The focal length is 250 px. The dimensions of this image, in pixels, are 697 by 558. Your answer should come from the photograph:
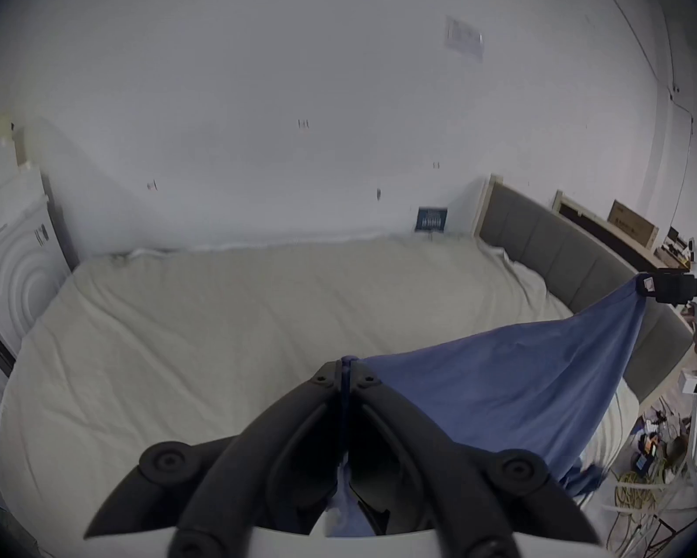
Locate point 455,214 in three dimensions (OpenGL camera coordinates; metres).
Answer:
(0.572, 0.337, -1.208)

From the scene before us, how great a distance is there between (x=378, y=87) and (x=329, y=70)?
204 millimetres

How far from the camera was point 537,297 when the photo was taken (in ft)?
2.438

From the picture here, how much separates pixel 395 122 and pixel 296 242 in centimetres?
64.3

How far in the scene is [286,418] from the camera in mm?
70

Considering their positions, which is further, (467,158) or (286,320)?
(467,158)

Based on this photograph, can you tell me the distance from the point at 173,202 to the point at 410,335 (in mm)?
1012

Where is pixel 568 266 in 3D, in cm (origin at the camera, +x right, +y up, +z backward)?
(81.7, 3.0, -68.3)

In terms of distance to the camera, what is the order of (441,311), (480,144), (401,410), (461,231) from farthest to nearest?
(461,231)
(480,144)
(441,311)
(401,410)

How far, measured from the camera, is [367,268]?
0.864m

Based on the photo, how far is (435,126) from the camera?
35.64 inches

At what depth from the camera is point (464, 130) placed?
93.8cm

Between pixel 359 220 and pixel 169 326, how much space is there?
0.858m

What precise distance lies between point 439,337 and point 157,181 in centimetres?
115.7

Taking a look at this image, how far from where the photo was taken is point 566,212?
1.298 meters

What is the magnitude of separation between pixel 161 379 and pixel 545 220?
1.341m

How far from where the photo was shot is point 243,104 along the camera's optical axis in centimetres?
69.1

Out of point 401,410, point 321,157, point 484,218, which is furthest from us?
point 484,218

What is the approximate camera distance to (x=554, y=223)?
73.2cm

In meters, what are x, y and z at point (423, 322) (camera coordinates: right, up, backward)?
(0.210, -0.123, -0.672)

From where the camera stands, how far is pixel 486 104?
0.869 meters

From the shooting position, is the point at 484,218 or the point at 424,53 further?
the point at 484,218
